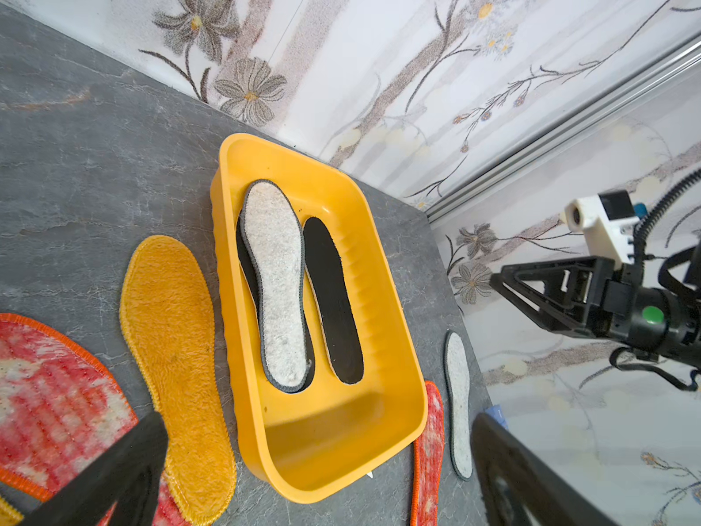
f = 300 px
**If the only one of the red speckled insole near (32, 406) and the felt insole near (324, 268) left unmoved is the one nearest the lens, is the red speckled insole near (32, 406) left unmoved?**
yes

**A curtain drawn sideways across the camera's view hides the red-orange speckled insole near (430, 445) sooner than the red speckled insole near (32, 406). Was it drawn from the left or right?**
right

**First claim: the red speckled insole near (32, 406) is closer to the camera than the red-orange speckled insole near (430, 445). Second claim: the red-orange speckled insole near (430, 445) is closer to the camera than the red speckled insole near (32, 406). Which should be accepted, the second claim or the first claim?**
the first claim

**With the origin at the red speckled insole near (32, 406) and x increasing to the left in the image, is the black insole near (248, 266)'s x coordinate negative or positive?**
negative

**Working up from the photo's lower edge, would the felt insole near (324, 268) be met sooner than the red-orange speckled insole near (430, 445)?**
no

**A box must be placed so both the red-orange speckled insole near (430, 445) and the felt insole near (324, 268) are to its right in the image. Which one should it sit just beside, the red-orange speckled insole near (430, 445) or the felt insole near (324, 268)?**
the felt insole

